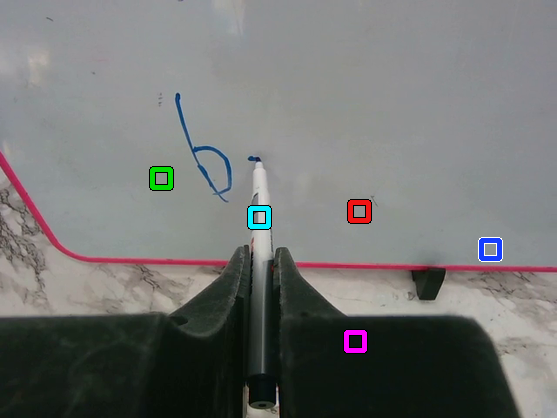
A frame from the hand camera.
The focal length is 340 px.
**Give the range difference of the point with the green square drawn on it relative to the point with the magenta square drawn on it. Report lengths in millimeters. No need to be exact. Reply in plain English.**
Something like 182 millimeters.

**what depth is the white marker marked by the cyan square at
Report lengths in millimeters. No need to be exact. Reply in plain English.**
Depth: 159 millimeters.

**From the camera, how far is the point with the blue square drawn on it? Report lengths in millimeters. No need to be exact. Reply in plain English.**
The camera is 249 millimeters from the point with the blue square drawn on it.

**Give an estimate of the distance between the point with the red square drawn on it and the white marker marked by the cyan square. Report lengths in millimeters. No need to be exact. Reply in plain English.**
Approximately 94 millimeters.

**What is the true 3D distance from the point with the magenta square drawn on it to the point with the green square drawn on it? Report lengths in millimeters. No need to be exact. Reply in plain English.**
They're about 203 millimeters apart.

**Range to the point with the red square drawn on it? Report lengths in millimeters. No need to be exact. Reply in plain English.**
Looks like 229 millimeters.

